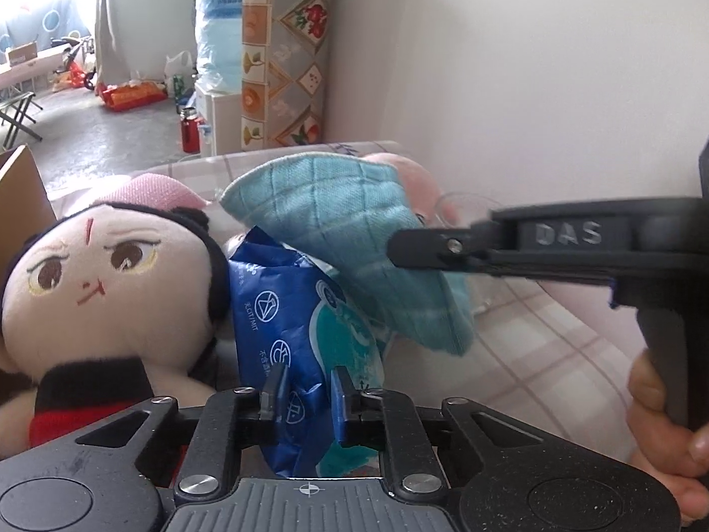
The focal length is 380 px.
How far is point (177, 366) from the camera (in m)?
0.174
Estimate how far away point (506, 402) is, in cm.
21.6
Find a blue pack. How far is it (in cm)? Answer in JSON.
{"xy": [304, 327], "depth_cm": 13.9}
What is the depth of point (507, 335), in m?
0.267
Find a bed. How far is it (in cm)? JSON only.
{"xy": [536, 337], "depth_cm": 26.4}
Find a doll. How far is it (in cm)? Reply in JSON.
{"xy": [108, 287], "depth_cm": 15.9}
